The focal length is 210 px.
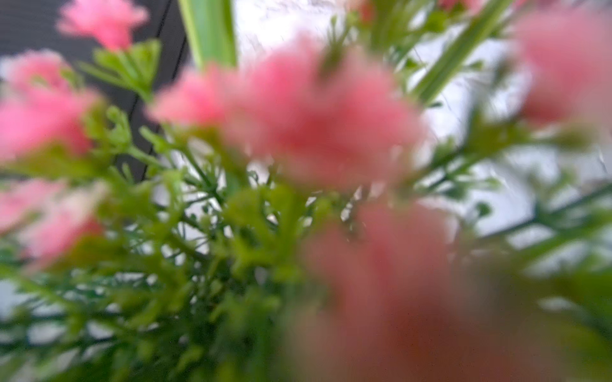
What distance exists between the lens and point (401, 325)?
1.86 inches

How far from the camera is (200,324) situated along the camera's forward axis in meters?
0.072

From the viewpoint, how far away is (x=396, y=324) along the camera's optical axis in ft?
0.154

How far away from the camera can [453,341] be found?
0.043 meters

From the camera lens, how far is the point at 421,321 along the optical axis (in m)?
0.047

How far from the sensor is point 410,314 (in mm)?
45

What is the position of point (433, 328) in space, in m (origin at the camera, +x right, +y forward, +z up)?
(0.028, 0.045, -0.027)

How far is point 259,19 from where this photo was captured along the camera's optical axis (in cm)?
19.7

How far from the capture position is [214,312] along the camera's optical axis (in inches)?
2.60

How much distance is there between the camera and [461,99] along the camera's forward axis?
195mm
